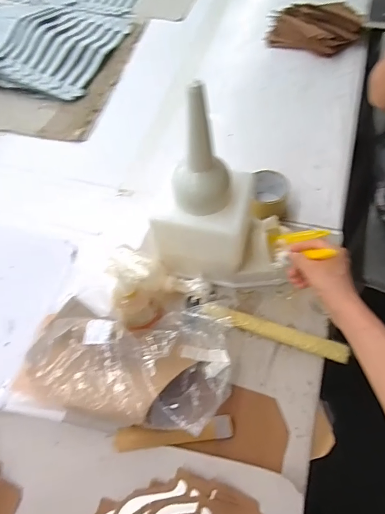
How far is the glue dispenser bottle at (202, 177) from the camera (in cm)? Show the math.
Endpoints: (203, 83), (164, 261)
Physical size ≈ 26.8 cm
Size in pixels = √((203 - 164)² + (261 - 83)²) = 182 px
Focal length ≈ 390 px
Distance from the camera = focal length × physical size / size in pixels = 390 × 26.8 / 182 = 57.4 cm
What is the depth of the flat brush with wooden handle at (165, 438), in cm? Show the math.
Endpoints: (113, 441), (232, 425)
Physical size ≈ 17.6 cm
Size in pixels = √((232 - 113)² + (441 - 425)²) = 120 px
Distance from the camera = focal length × physical size / size in pixels = 390 × 17.6 / 120 = 57.2 cm
